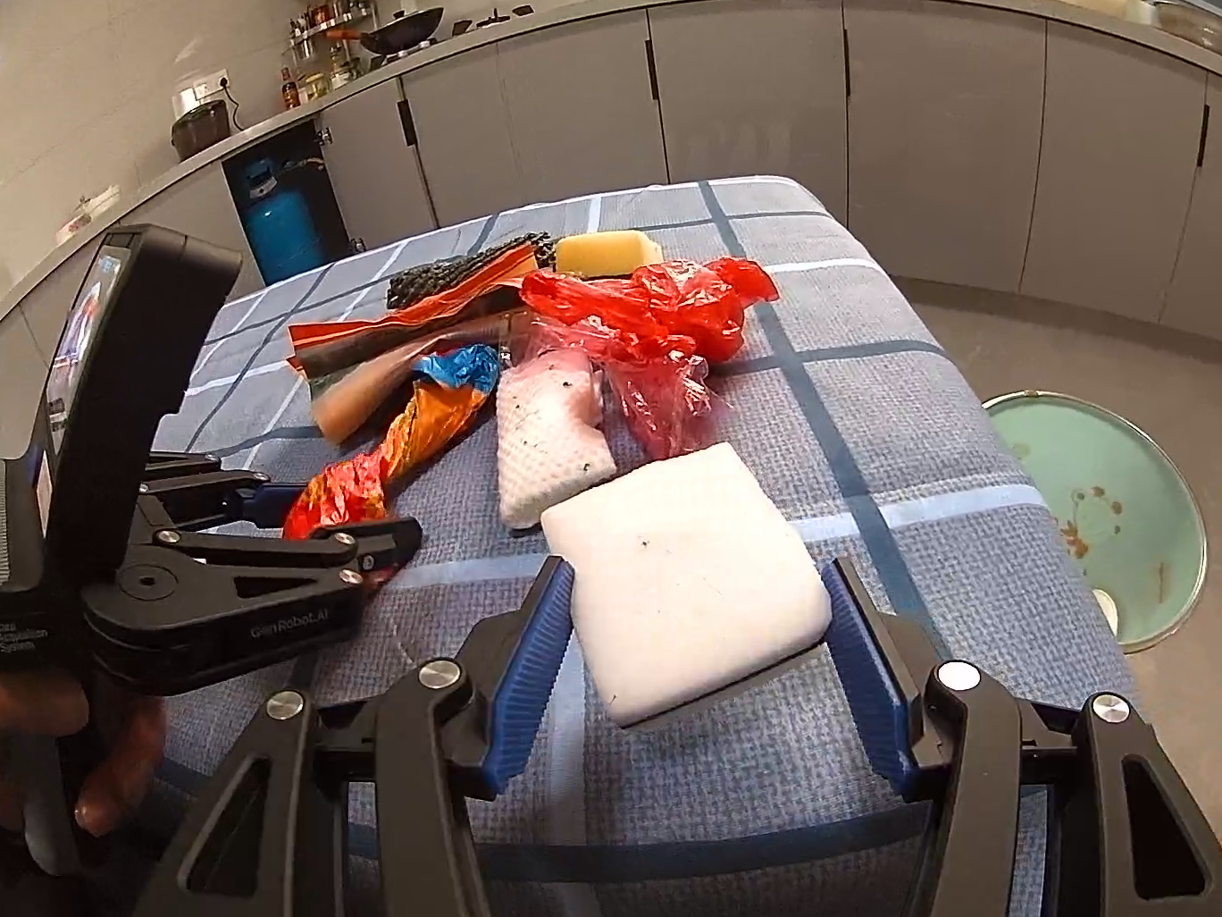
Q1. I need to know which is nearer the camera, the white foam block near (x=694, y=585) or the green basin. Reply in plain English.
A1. The white foam block sits closer.

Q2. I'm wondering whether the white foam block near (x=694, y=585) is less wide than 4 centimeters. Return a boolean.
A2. false

